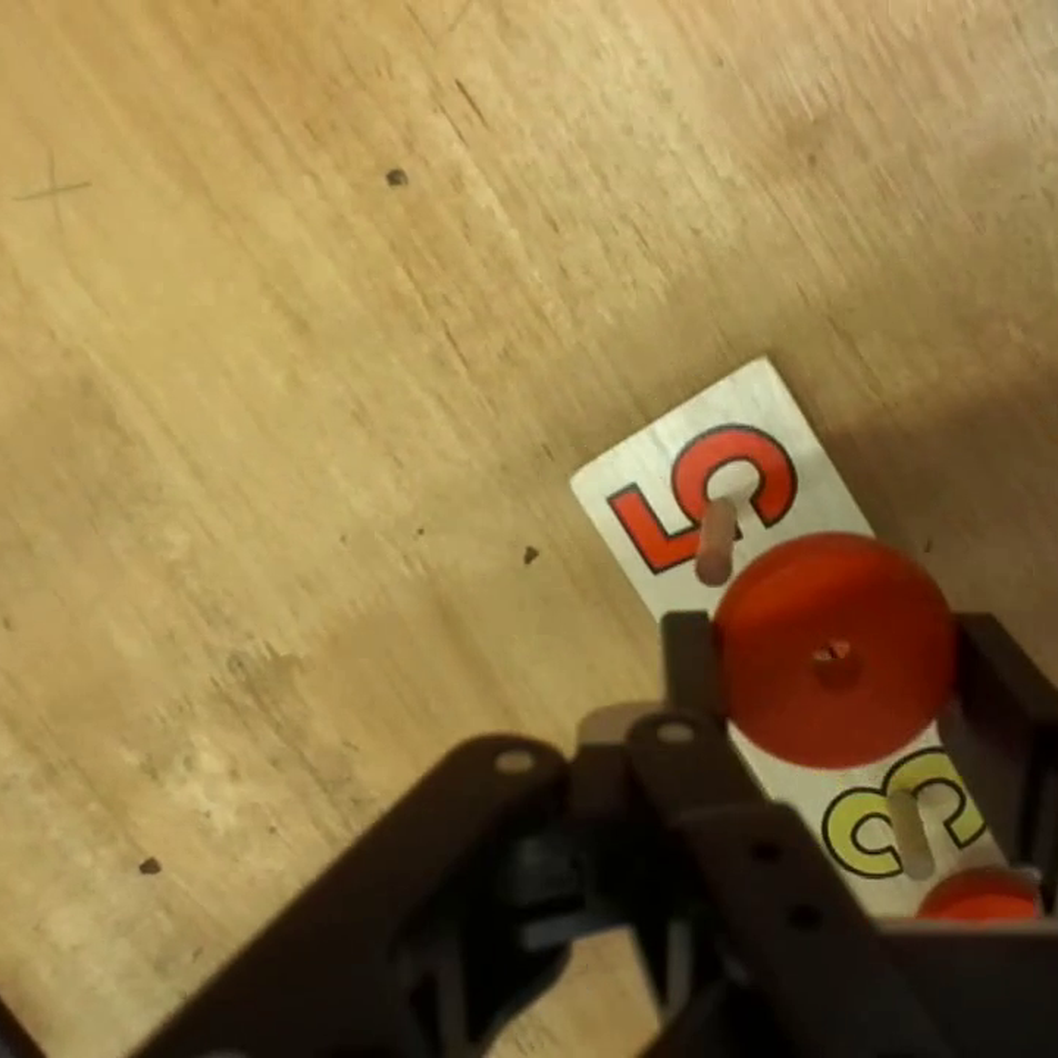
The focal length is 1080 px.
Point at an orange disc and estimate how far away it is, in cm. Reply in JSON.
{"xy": [832, 619], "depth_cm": 16.5}
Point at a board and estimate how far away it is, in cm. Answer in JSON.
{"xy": [728, 450], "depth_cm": 25.1}
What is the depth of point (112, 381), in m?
0.27
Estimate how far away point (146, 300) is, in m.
0.26
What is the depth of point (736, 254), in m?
0.24
